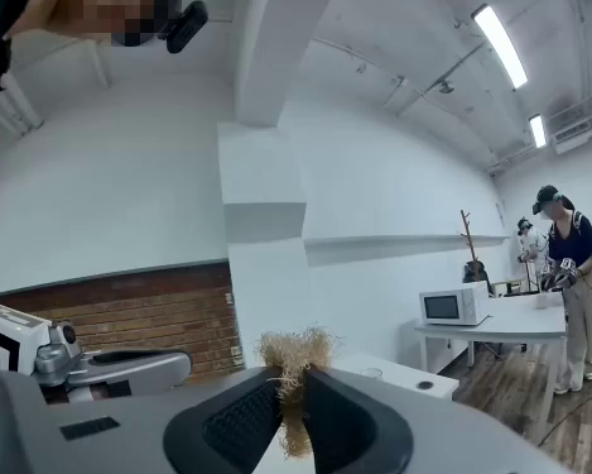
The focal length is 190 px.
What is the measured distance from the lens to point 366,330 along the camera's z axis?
3.997ft

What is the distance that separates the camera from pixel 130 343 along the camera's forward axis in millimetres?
720

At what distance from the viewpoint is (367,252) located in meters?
1.420

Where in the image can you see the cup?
(372,373)

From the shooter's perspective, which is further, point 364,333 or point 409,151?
point 409,151

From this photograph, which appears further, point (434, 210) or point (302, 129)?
point (434, 210)

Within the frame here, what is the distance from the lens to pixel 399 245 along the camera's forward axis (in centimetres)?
158.0

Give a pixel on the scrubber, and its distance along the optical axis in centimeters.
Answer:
(293, 365), 9.2 centimeters

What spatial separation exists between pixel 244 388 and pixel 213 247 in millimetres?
941

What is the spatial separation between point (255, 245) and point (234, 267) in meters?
0.153

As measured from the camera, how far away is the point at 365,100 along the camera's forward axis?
1939 millimetres

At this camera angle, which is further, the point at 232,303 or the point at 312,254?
the point at 312,254

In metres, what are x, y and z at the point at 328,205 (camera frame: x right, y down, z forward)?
(0.208, -0.204, 1.221)

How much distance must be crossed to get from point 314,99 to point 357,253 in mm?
1421

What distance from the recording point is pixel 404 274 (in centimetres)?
150.7

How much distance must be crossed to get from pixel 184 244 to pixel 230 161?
18.18 inches

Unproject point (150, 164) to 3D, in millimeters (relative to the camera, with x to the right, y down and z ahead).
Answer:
(-813, -437, 924)

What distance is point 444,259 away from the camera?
1823 millimetres

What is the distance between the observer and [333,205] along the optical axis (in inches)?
48.74
